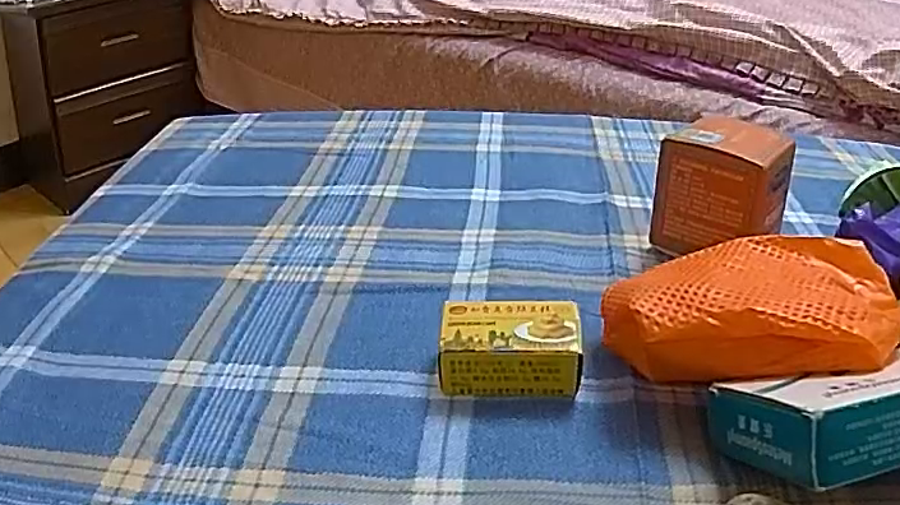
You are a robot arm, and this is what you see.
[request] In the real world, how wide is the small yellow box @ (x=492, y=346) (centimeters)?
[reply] 2.8 centimeters.
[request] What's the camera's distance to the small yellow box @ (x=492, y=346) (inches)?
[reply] 8.8 inches.
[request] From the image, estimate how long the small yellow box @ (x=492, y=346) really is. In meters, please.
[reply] 0.040 meters.
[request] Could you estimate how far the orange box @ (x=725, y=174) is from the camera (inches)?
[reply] 11.2 inches.
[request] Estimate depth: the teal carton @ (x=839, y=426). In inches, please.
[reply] 6.7 inches.
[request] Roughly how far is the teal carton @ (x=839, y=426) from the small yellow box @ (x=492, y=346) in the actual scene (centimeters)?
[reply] 9.9 centimeters.
